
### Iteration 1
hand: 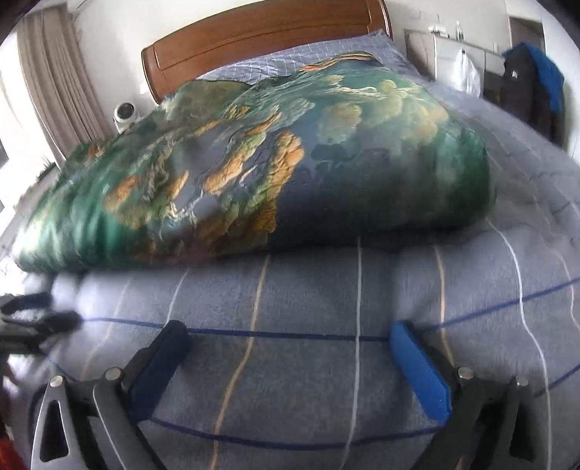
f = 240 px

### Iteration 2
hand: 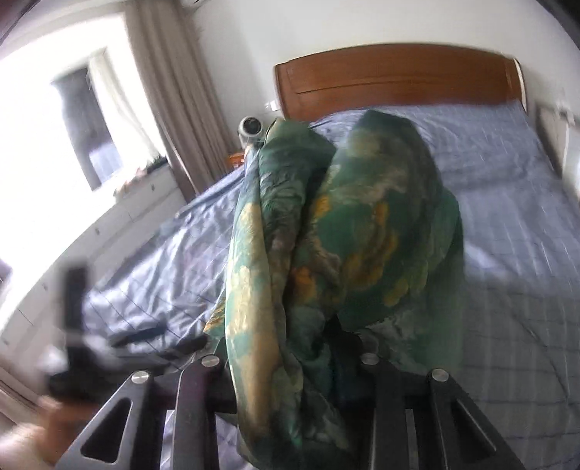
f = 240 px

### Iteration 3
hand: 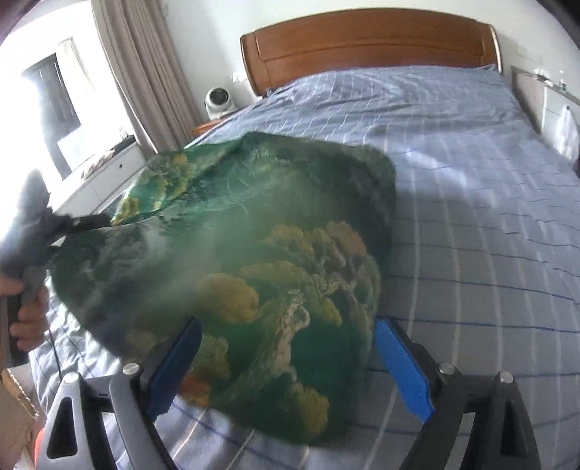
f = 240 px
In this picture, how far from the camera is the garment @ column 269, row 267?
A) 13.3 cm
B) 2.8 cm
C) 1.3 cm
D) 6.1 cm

A

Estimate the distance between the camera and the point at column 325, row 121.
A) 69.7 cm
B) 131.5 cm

A

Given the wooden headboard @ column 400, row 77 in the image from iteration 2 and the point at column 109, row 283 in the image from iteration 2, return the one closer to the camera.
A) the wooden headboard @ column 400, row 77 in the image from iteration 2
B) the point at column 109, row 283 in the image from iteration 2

B

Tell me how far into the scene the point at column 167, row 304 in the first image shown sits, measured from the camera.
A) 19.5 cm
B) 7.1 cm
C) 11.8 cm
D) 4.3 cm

C

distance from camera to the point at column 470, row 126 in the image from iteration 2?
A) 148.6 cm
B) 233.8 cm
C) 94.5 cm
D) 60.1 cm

C

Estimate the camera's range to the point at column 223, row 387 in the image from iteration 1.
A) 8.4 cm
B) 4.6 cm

A

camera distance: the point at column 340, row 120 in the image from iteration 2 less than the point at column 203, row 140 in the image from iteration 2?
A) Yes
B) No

A

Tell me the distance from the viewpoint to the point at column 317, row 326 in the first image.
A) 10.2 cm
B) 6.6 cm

A

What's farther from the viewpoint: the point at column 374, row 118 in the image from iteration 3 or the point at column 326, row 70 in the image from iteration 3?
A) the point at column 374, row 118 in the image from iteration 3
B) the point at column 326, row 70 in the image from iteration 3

B

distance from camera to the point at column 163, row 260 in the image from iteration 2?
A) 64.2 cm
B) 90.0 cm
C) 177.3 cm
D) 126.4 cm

A

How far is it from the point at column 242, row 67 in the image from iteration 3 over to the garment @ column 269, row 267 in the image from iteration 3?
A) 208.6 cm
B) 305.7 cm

A

